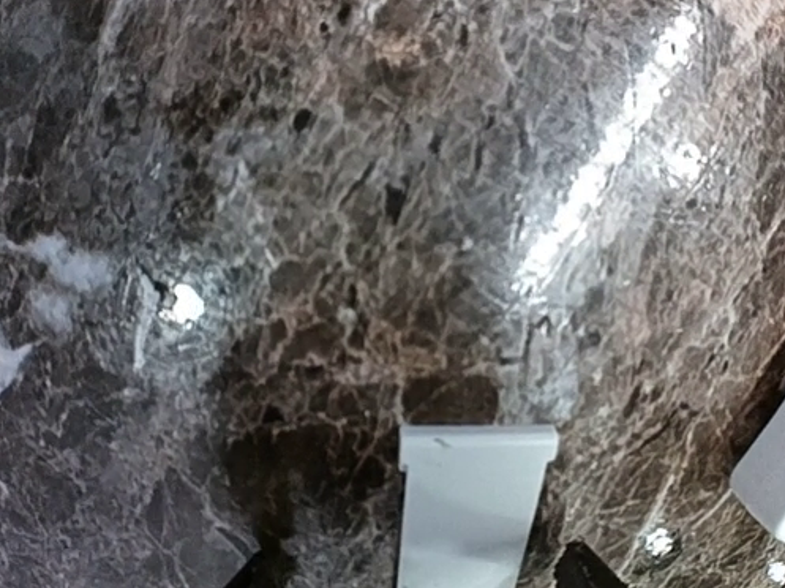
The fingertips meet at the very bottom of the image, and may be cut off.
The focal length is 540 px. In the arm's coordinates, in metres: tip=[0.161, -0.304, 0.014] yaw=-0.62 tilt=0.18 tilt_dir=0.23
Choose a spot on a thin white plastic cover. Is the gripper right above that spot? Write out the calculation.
Thin white plastic cover: pixel (474, 478)
Going straight down, the gripper lands at: (420, 560)
Offset right in the image: about 0.010 m
Offset up in the image: about 0.021 m
Image right, in the arm's axes = (cos(yaw), sin(yaw)) = (cos(-0.62), sin(-0.62)) = (0.814, -0.581)
Image up, in the arm's axes = (-sin(yaw), cos(yaw)) = (0.581, 0.814)
Move = offset right * image right + offset up * image up = 0.010 * (0.814, -0.581) + 0.021 * (0.581, 0.814) = (0.020, 0.011) m
Target = tip + move = (0.161, -0.304) + (0.020, 0.011) = (0.181, -0.293) m
Length of the move = sqrt(0.020^2 + 0.011^2) = 0.023 m
Lined up (within 0.02 m)? 0.023 >= 0.02, so no
